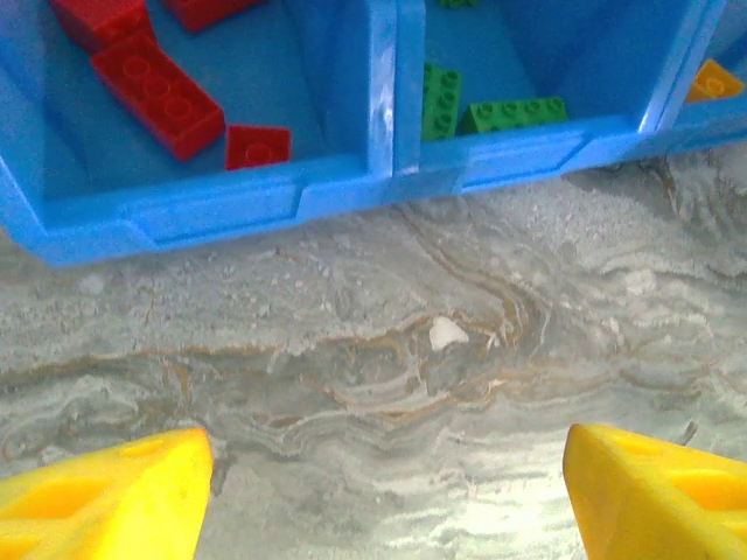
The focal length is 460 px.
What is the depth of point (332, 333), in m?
0.236
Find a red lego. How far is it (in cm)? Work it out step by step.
Location: (158, 91)
Opposite edges: (112, 46), (209, 144)
Size in the image = √((209 - 112)² + (144 - 46)²) = 138 px
True size ≈ 6.8 cm
Depth = focal length · true size / size in the image = 460 · 6.8 / 138 = 22.7 cm
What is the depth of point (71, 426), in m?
0.201
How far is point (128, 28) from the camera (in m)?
0.238
